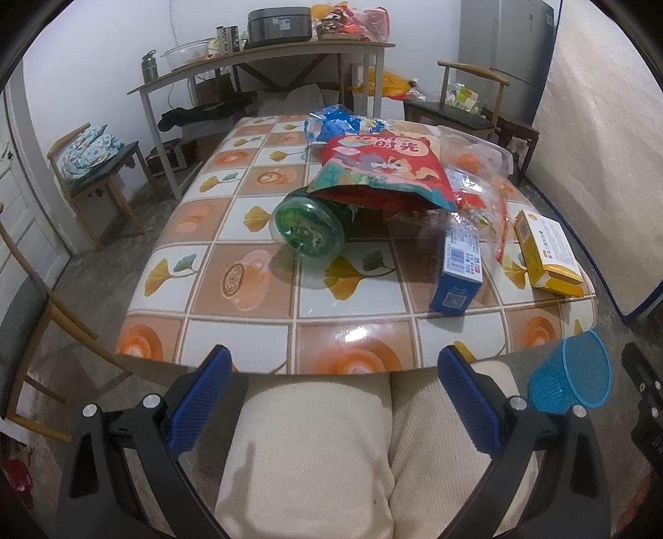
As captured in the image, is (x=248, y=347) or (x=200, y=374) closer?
(x=200, y=374)

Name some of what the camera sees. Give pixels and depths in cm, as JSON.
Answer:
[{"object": "blue wrapper", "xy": [332, 125], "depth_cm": 36.3}, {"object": "table", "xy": [257, 315], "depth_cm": 21.1}, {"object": "blue box", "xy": [458, 270], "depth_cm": 18.2}]

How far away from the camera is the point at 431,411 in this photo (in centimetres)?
19.1

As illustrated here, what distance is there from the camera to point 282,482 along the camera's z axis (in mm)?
136

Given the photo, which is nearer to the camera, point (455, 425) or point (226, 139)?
point (455, 425)

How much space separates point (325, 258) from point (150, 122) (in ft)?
4.440

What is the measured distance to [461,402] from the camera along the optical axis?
0.079 m

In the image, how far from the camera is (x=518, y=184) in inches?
51.81

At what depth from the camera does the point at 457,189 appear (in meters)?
0.237

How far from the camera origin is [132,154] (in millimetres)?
945

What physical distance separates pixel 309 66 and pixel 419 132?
145.9cm

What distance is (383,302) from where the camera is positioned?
220 millimetres

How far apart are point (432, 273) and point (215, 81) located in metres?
1.935

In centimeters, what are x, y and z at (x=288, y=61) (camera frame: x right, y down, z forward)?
(-31.8, -160.4, 135.6)

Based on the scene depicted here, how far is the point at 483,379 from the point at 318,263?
7.57 inches

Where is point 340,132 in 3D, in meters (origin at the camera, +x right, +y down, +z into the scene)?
(0.015, -0.241, 0.368)

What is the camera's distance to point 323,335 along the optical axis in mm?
202

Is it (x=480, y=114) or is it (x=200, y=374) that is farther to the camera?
(x=480, y=114)
